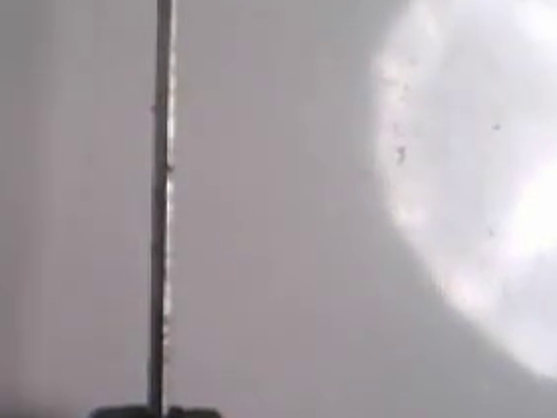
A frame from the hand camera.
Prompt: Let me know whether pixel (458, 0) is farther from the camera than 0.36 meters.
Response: nope

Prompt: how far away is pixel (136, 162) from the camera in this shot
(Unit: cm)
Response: I'd say 13.0 centimeters.

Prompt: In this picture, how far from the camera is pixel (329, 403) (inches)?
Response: 5.8 inches from the camera.

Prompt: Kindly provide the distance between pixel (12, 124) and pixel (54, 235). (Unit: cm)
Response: It comes to 1.5 centimeters.

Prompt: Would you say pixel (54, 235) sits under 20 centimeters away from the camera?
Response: yep

